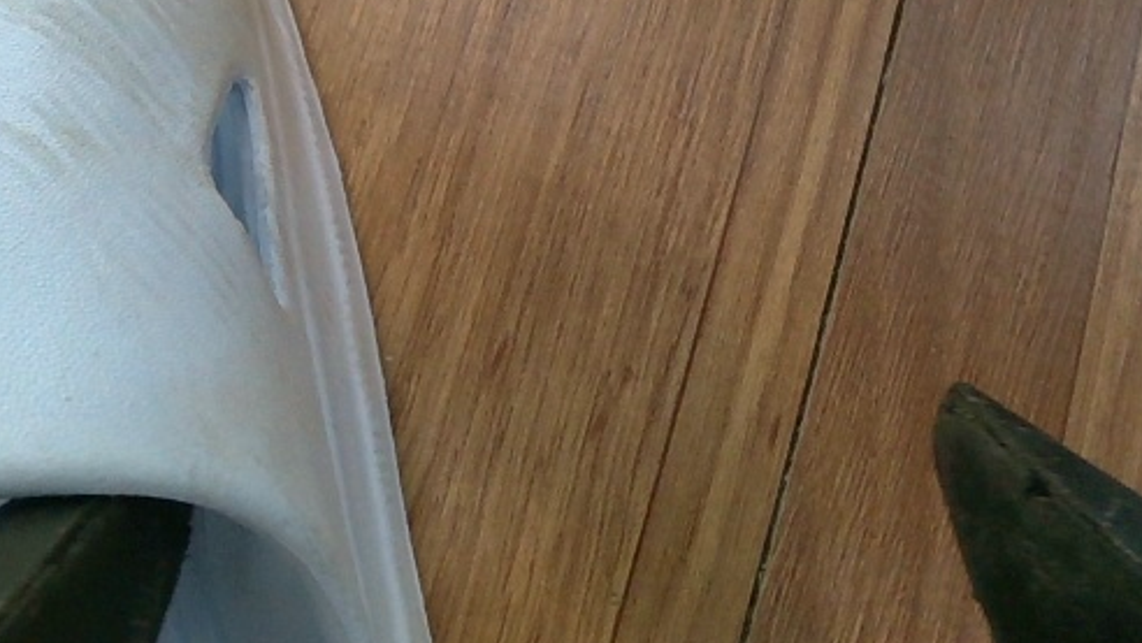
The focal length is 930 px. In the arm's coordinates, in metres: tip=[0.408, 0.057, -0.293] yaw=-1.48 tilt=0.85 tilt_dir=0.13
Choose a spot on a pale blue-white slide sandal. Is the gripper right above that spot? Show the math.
Pale blue-white slide sandal: at (8, 168)
Where the gripper would land: (554, 435)
Offset right in the image ≈ -0.052 m
Offset up in the image ≈ 0.018 m
Image right, in the arm's axes = (cos(yaw), sin(yaw)) = (cos(-1.48), sin(-1.48)) = (0.091, -0.996)
Image up, in the arm's axes = (-sin(yaw), cos(yaw)) = (0.996, 0.091)
Move = offset right × image right + offset up × image up = -0.052 × (0.091, -0.996) + 0.018 × (0.996, 0.091) = (0.013, 0.053) m
Goal = tip + move = (0.408, 0.057) + (0.013, 0.053) = (0.421, 0.110) m
Distance to move = √(0.013² + 0.053²) = 0.055 m
Lined up (within 0.02 m)? 0.055 ≥ 0.02, so no
